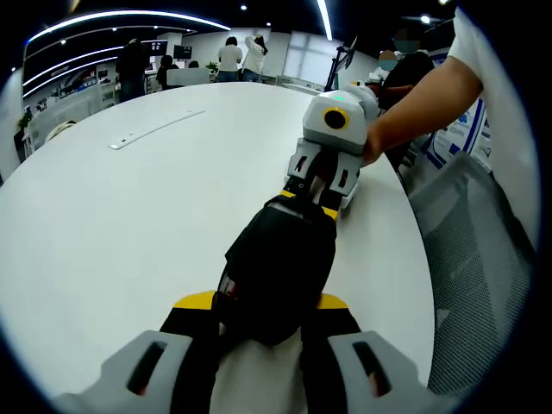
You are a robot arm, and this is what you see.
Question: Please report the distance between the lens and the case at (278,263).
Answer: 7.2 cm

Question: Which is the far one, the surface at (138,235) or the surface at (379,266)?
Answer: the surface at (379,266)

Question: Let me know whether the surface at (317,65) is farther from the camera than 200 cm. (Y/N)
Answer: Y

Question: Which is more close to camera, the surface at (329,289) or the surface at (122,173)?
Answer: the surface at (329,289)

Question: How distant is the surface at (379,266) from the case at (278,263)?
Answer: 16.6 cm

